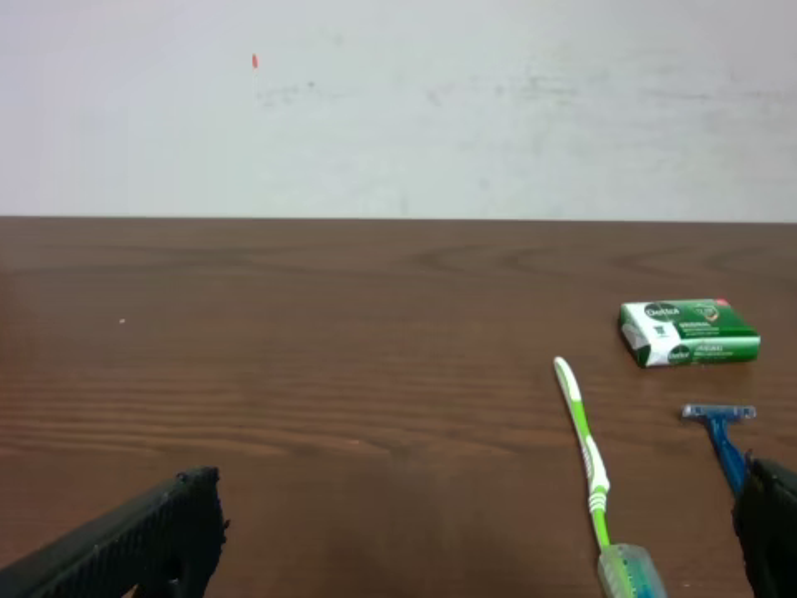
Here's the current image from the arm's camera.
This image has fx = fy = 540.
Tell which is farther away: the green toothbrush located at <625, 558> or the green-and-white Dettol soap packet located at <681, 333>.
green-and-white Dettol soap packet
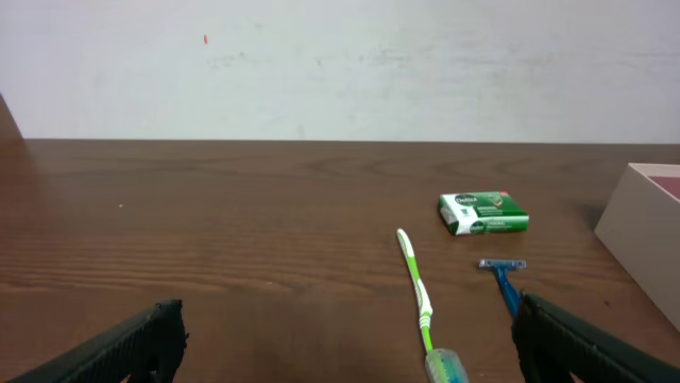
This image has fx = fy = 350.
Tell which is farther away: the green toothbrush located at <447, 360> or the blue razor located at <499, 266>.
blue razor
